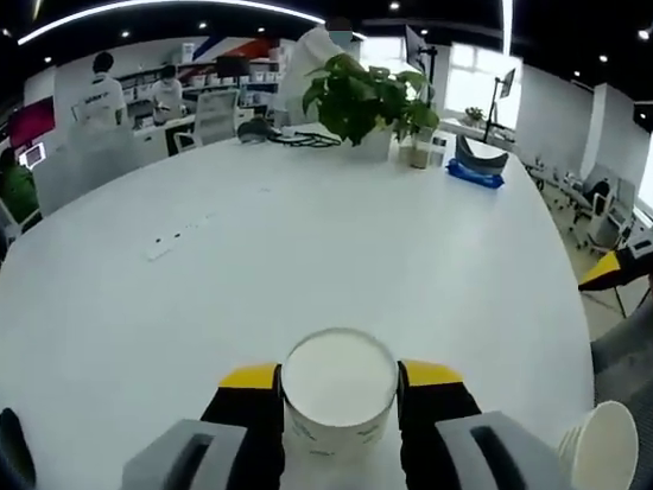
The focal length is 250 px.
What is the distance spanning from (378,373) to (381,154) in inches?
27.63

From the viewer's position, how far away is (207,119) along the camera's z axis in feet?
6.047

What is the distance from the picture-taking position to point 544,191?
303.0 centimetres

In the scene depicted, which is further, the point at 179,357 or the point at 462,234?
the point at 462,234

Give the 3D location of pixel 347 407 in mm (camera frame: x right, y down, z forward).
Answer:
(7, 64, 83)

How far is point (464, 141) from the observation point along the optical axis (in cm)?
63.9

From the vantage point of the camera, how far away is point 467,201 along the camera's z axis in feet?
1.629

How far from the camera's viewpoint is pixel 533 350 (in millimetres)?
184

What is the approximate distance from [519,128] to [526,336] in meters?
5.515

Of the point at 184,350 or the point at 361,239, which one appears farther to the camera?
the point at 361,239

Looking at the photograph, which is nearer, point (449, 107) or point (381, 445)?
point (381, 445)

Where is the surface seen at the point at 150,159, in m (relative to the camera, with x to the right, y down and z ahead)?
(-1.811, -0.869, 1.996)

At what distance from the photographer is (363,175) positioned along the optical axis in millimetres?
579

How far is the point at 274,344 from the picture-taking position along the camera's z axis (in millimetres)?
207

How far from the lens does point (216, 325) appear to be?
0.715 ft

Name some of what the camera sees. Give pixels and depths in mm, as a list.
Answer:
- potted plant [367,102]: 549 mm
- blue box [475,176]: 597 mm
- single paper cup [340,389]: 90 mm

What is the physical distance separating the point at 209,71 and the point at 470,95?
18.175 feet

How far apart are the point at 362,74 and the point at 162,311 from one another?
2.201 feet
